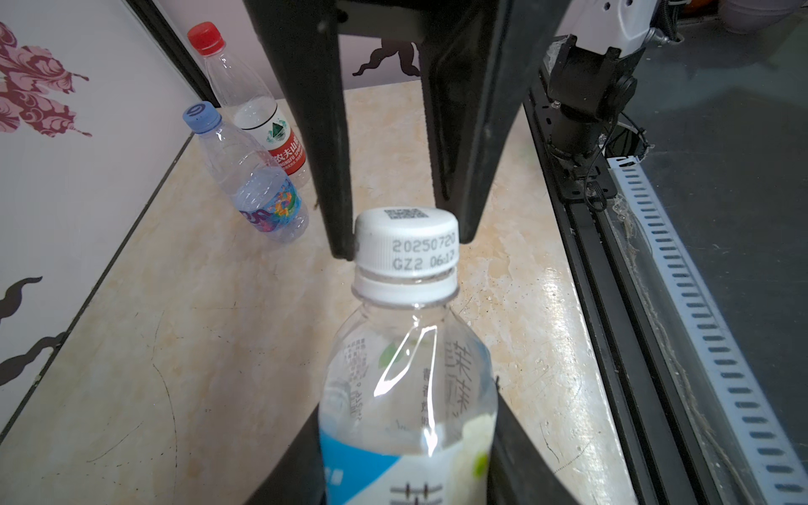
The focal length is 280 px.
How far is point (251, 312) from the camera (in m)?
0.383
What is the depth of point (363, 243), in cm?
7.5
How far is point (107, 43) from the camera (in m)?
0.520
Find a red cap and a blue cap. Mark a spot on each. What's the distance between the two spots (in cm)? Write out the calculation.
Red cap: at (205, 37), depth ≈ 31.1 cm
Blue cap: at (200, 115), depth ≈ 28.8 cm
Offset in the image plane ≈ 9.1 cm
Depth offset = 31.1 − 28.8 = 2.3 cm
Straight-line distance = √(offset in the image plane² + depth offset²) = √(9.1² + 2.3²) = 9.4 cm
